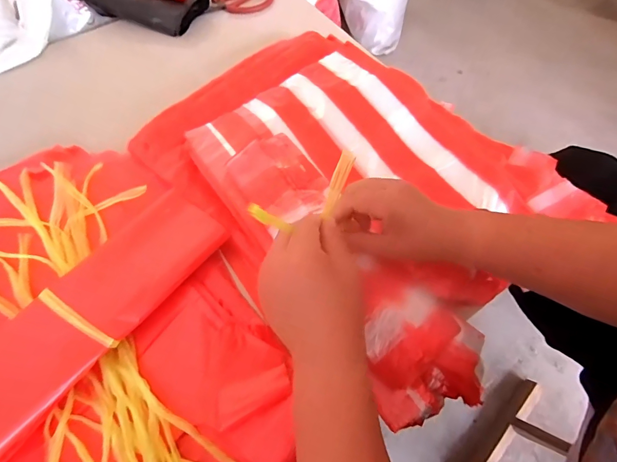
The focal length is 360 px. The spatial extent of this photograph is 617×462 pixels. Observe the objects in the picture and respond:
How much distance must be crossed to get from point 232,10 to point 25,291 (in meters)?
0.62

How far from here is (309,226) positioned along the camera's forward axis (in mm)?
317

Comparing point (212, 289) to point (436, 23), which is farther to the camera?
point (436, 23)

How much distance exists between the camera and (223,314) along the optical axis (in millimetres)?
409

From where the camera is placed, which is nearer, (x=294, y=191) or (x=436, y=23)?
(x=294, y=191)

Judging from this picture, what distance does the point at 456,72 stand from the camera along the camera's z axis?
4.183 feet

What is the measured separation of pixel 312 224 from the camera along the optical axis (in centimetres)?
31.9

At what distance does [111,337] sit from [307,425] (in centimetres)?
23.6

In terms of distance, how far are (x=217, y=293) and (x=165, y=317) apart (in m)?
0.06

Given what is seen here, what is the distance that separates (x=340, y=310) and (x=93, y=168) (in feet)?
1.32

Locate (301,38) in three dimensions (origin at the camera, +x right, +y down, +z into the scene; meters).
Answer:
(-0.011, -0.326, 0.621)

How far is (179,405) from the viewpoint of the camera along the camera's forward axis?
1.168 ft

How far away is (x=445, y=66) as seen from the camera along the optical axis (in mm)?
1291

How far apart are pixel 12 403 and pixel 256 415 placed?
23.4cm

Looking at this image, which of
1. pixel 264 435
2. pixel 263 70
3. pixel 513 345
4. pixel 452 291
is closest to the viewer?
pixel 264 435

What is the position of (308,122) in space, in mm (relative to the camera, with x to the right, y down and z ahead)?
(0, -149, 505)

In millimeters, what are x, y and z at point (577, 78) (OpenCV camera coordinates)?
(930, -527, 1258)

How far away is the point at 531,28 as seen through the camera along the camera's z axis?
4.488ft

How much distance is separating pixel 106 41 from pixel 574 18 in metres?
1.70

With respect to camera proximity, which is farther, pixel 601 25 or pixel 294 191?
pixel 601 25

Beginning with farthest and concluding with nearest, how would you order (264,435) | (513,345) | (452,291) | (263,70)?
(513,345) > (263,70) > (452,291) > (264,435)

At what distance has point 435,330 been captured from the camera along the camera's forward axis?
0.36 m

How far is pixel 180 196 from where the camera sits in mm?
475
